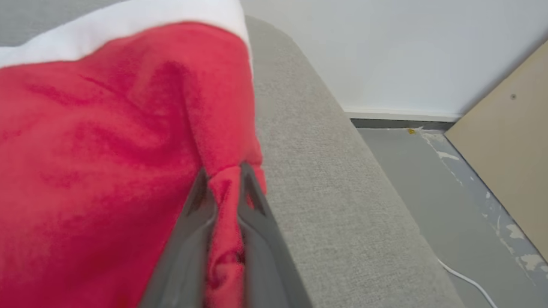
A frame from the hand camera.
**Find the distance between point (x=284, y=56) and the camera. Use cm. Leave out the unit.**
34.9

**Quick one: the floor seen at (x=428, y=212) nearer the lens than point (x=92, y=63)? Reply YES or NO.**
NO

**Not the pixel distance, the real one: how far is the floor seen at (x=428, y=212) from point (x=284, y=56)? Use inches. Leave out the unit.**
22.9

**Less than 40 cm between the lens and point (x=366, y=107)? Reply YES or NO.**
NO

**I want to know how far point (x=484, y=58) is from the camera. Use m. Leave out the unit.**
0.816

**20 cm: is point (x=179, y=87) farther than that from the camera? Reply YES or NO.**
NO

